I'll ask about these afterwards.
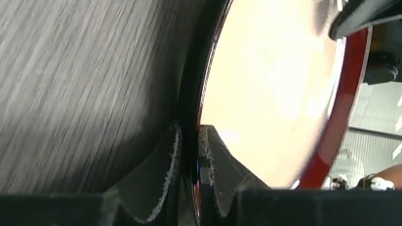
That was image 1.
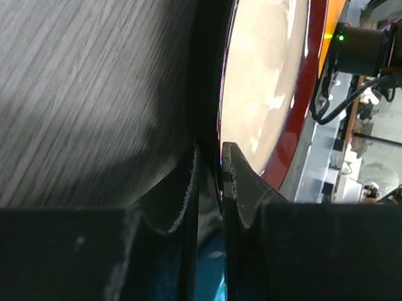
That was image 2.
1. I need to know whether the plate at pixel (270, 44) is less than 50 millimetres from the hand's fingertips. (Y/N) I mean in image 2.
N
